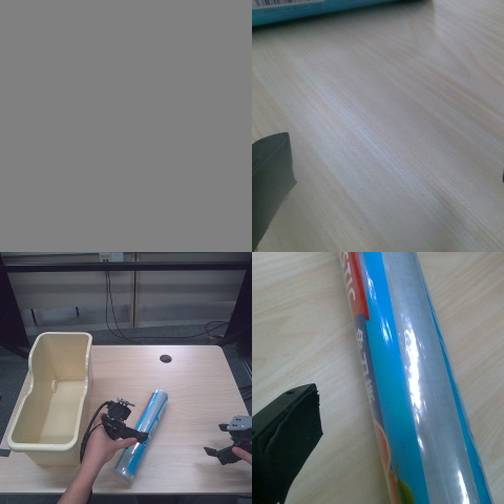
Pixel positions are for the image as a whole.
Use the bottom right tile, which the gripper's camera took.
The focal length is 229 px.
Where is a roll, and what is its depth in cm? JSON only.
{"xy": [407, 382], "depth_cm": 12.7}
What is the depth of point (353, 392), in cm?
17.4
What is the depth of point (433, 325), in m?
0.145
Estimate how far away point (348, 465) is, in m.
0.158
